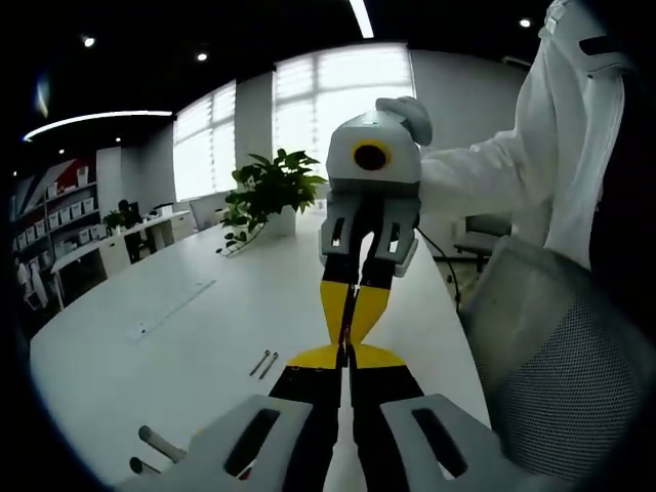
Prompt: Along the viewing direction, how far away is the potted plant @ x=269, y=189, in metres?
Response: 0.79m or so.

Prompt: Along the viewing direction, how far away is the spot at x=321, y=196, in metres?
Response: 2.55m or so.

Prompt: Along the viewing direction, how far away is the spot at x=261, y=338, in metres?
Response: 0.31m or so.

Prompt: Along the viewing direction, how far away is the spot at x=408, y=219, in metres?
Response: 0.17m or so.

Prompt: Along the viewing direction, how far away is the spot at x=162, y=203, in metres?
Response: 3.34m or so.

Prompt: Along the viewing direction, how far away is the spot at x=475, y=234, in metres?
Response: 1.92m or so.

